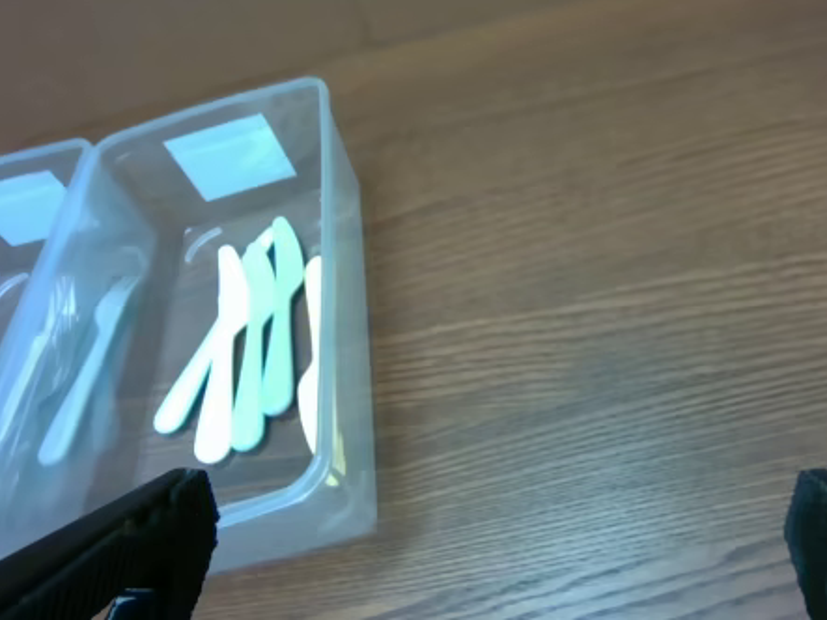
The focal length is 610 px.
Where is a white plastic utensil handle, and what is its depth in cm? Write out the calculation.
Location: (180, 402)
Opposite edges: (162, 431), (212, 342)
Size in pixels = sqrt((212 - 162)^2 + (431 - 342)^2) = 102 px
Physical size ≈ 6.7 cm
Distance = focal length * physical size / size in pixels = 610 * 6.7 / 102 = 40.1 cm
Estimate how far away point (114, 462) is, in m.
0.399
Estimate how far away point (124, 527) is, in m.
0.074
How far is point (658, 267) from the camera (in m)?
0.400
